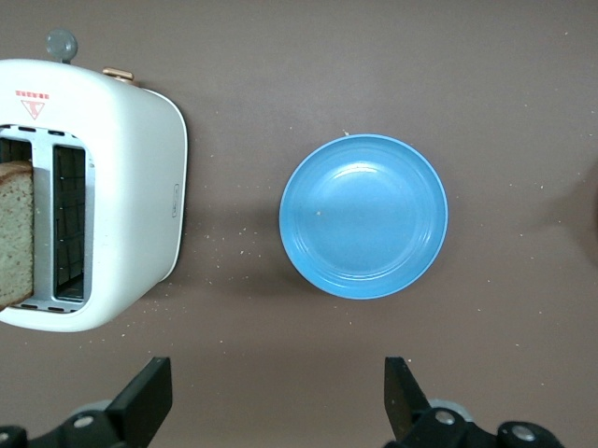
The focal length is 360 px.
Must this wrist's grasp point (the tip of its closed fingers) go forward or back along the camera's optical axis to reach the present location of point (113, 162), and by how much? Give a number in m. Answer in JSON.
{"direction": "forward", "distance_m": 0.116}

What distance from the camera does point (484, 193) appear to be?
0.448 metres

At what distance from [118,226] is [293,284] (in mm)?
237

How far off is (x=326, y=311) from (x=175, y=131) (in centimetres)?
28.7

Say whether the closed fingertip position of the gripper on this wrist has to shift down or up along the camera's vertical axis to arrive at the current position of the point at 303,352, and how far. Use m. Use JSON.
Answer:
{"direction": "down", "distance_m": 0.106}

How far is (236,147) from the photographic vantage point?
0.434 metres

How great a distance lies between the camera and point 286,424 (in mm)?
511

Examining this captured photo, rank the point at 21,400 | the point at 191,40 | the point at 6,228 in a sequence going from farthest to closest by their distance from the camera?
the point at 21,400
the point at 191,40
the point at 6,228

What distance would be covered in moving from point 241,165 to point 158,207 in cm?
12.0

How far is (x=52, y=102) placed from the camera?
0.875 feet

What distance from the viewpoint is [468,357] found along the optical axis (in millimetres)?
493

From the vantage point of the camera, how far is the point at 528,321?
0.483 m

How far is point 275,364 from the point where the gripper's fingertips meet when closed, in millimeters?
351

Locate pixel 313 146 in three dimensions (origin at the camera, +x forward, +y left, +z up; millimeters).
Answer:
(434, -13, 99)

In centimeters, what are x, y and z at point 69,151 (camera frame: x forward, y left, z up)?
(29.4, 19.1, 6.3)

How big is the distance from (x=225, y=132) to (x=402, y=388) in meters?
0.373

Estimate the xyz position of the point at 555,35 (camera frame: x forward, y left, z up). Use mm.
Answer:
(411, -290, 220)

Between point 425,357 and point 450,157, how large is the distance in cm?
27.0

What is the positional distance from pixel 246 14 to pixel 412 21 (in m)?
0.188

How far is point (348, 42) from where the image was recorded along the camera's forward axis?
1.349 ft

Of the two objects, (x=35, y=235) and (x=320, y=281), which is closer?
(x=35, y=235)

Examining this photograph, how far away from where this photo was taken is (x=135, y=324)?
0.479 metres

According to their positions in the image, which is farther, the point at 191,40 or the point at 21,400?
the point at 21,400

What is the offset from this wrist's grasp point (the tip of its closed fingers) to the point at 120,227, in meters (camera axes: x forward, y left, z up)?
(0.129, 0.138, 0.063)

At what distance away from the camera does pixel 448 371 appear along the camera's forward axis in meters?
0.497

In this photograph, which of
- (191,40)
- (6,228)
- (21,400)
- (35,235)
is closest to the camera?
(6,228)

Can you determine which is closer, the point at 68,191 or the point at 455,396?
the point at 68,191
